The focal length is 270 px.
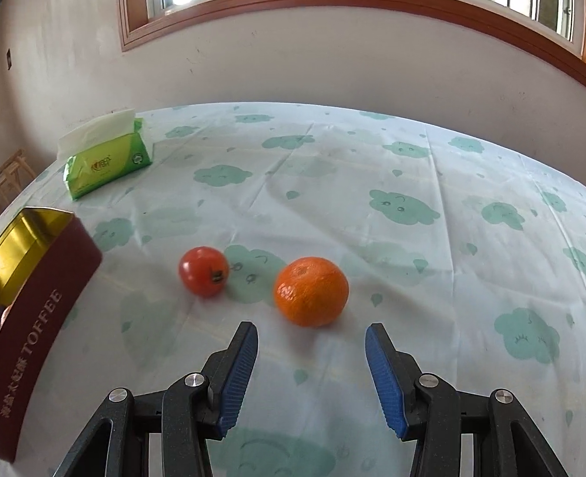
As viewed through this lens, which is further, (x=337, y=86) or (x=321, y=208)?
(x=337, y=86)

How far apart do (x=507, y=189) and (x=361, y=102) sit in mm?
457

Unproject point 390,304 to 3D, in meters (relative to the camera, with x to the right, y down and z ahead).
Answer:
(0.061, 0.041, 0.155)

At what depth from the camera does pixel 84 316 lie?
15.7cm

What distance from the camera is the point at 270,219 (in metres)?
0.218

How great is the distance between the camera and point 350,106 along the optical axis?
2.027 feet

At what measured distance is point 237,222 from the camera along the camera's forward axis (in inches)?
8.58

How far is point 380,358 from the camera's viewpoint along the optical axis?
0.088 metres

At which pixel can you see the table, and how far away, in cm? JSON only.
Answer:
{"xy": [440, 225], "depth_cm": 20.5}

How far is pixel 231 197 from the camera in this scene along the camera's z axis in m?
0.244

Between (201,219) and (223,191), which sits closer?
(201,219)

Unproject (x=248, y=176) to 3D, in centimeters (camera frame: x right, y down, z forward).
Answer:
(-4.6, -6.4, 27.0)

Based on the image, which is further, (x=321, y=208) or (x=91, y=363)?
(x=321, y=208)

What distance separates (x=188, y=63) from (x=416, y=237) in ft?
2.780

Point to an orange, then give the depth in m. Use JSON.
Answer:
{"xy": [311, 292], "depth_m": 0.133}

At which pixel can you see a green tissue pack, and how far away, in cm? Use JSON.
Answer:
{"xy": [107, 162], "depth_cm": 28.1}

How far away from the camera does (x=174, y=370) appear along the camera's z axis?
0.432ft

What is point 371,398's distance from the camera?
11.6 centimetres

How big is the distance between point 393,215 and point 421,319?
0.099 metres

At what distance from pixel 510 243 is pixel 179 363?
0.281 meters

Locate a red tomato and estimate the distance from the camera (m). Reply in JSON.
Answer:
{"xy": [203, 271], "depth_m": 0.154}
